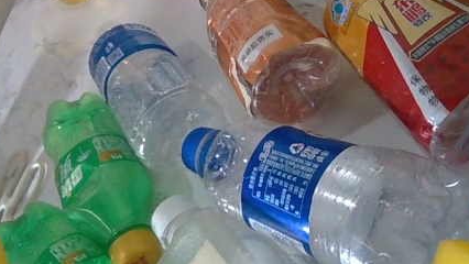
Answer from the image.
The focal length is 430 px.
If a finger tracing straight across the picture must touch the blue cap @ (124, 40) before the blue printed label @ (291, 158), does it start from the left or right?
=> Left
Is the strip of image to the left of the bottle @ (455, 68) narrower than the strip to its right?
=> No
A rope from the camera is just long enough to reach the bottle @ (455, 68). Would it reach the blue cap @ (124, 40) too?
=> No
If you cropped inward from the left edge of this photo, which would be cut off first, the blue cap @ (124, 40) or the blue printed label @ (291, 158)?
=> The blue cap
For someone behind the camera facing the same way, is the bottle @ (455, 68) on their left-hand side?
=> No
